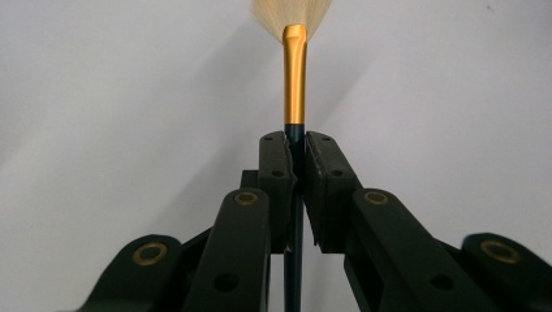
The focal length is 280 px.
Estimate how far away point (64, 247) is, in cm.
12.5
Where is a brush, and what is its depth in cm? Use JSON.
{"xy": [290, 17], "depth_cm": 9.0}
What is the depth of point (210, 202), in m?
0.134
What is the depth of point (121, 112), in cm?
13.8
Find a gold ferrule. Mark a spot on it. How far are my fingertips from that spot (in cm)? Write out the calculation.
Where the fingertips would meet: at (301, 172), depth ≈ 11.2 cm
Gold ferrule: at (293, 38), depth ≈ 8.9 cm
Forward = object depth - fingertip depth = 8.9 - 11.2 = -2.3 cm
Right of the fingertips ≈ -0.5 cm
Down from the fingertips ≈ -4.4 cm
Straight-line distance = sqrt(forward^2 + right^2 + down^2) = sqrt((-2.3)^2 + (-0.5)^2 + (-4.4)^2) = 5.0 cm
